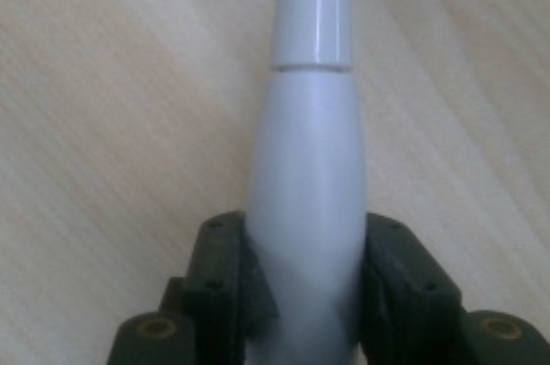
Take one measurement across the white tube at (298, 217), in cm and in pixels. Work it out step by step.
True span ≈ 2.1 cm
Edge pixels: (247, 217), (363, 218)
Span in pixels = √((363 - 247)² + (218 - 217)²) = 116 px
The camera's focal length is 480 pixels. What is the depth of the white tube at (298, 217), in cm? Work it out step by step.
Distance = focal length · true span / span in pixels = 480 · 2.1 / 116 = 8.7 cm
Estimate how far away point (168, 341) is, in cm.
6.6
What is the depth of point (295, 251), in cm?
8.4
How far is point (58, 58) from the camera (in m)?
0.121
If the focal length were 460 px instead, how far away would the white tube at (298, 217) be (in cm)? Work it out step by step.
Distance = focal length · true span / span in pixels = 460 · 2.1 / 116 = 8.3 cm
